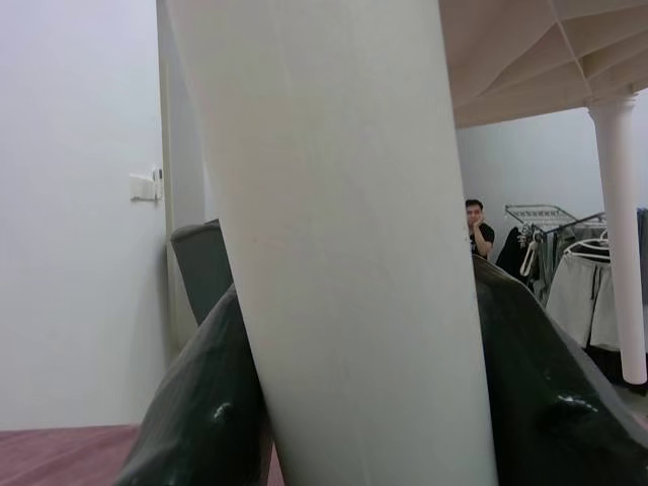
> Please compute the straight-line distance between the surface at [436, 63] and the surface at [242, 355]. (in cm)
5.3 cm
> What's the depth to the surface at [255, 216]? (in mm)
58 mm
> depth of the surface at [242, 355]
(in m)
0.063 m
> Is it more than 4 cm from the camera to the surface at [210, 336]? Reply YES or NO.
YES
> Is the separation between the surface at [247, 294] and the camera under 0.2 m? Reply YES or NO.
YES
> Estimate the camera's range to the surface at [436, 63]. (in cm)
6.1 cm
